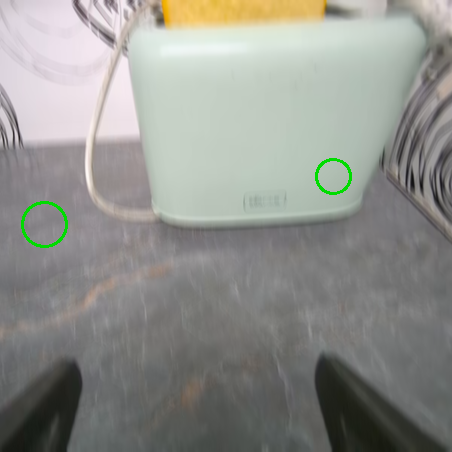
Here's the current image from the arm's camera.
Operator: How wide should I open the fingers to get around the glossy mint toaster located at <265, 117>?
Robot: 206 millimetres
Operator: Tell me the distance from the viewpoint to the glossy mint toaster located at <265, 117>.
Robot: 182 millimetres
